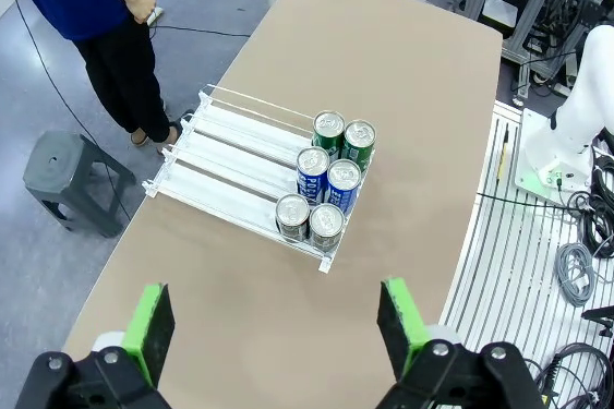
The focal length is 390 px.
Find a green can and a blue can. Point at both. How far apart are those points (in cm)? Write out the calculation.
Green can: pixel (360, 135), depth ~ 61.3 cm
Blue can: pixel (312, 160), depth ~ 60.1 cm
Offset across the image ~ 8.8 cm
Depth offset = 61.3 - 60.1 = 1.2 cm
Total distance = sqrt(offset across the image**2 + depth offset**2) = sqrt(8.8**2 + 1.2**2) = 8.9 cm
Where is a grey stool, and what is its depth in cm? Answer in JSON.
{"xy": [62, 158], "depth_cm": 135.1}
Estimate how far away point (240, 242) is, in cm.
69.6
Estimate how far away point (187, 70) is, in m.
2.093
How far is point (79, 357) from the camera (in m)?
0.612
